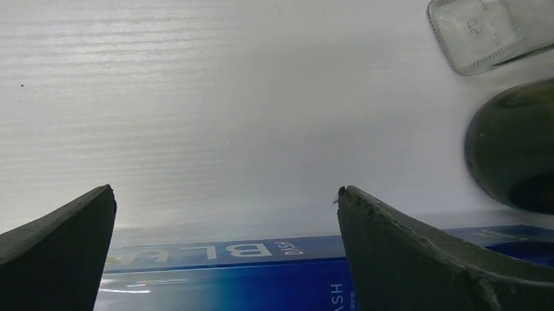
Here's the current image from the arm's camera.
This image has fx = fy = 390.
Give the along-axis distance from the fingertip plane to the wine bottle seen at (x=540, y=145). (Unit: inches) 1.3
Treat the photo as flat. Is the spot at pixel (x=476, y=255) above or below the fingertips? below
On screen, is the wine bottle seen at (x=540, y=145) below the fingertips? no
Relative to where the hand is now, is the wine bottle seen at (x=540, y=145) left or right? right
